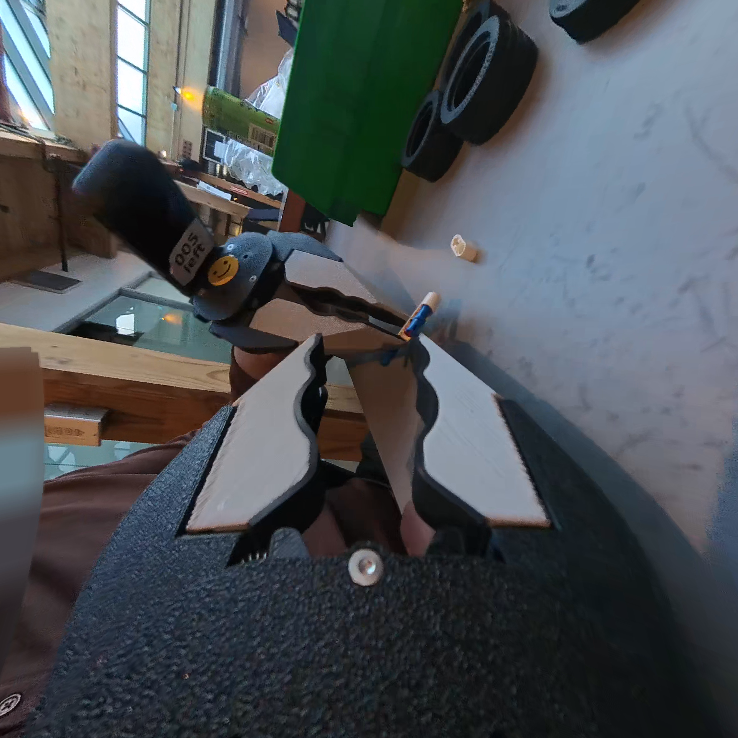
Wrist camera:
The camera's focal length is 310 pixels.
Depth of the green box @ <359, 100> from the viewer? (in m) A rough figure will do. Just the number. 0.23
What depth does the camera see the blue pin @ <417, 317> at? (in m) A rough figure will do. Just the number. 0.16
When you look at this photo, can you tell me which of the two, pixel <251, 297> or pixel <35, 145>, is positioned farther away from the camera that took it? pixel <35, 145>
